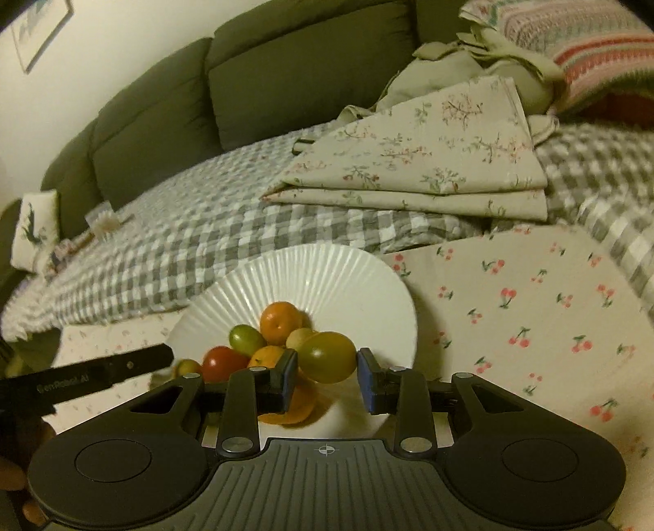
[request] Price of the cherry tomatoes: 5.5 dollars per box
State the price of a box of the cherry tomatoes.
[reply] A box of the cherry tomatoes costs 5.5 dollars.
[request] Estimate the distance between the camera and the green-yellow tomato at (x=327, y=356). Round it.
[reply] approximately 13 cm
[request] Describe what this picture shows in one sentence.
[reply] A black gripper is in front of a white ribbed plate of small red, orange and green tomatoes, set on patterned fabric on a green sofa with a checked cover.
[request] depth of the red tomato at (x=223, y=362)
Round it.
[reply] approximately 20 cm
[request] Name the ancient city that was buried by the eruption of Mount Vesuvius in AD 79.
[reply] Pompeii
[request] Give the depth of the white ribbed plate at (x=327, y=278) relative to the camera. Round it.
[reply] approximately 25 cm
[request] What distance separates the green-yellow tomato at (x=327, y=356) from the white ribbed plate at (x=327, y=278)? Round it.
[reply] approximately 13 cm
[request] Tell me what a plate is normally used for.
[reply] A plate is normally used for holding or serving food.
